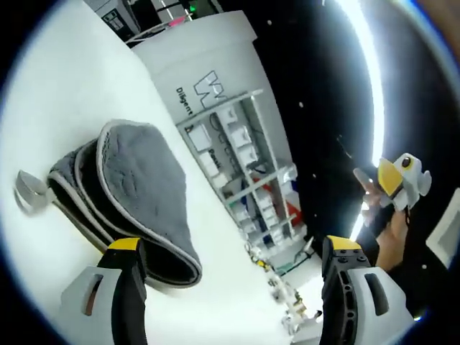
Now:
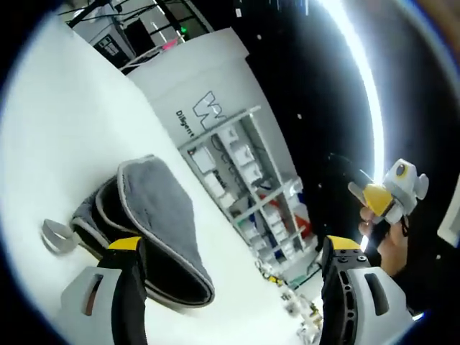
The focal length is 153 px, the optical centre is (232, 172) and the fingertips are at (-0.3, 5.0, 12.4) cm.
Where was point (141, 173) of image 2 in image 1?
[133, 136]
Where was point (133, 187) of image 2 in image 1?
[121, 147]
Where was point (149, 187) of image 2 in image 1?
[139, 151]
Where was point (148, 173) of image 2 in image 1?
[141, 137]
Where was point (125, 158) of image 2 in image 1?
[116, 118]
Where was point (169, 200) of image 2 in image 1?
[160, 168]
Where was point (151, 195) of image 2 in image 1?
[140, 159]
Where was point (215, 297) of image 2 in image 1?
[203, 277]
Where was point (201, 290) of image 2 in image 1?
[187, 270]
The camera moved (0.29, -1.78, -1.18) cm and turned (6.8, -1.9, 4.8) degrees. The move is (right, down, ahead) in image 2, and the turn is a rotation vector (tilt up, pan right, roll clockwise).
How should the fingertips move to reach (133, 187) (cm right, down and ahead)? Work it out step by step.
Match in image 1: (121, 147)
Lens distortion: too large to triangulate
Depth ≈ 15.0 cm
Right of the camera ≈ -11.6 cm
Down from the camera ≈ 1.8 cm
Offset = (right, down, depth) − fingertips = (-11.6, 1.8, 15.0) − (-0.3, 5.0, 12.4) = (-11.3, -3.2, 2.6) cm
If I closed now, would that point be between the fingertips? no
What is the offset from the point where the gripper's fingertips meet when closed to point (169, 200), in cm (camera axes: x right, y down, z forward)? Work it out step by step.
Match in image 1: (160, 168)
Lens distortion: small
Without the rotation = (160, 168) rotated by (-6.8, 1.9, -4.8) degrees = (166, 192)
Shift in y = 192 − 200 = -8 px, too small to triangulate
Depth ≈ 25.8 cm
Right of the camera ≈ -11.6 cm
Down from the camera ≈ 5.2 cm
Offset = (right, down, depth) − fingertips = (-11.6, 5.2, 25.8) − (-0.3, 5.0, 12.4) = (-11.3, 0.2, 13.4) cm
If I closed now, would that point be between the fingertips? no
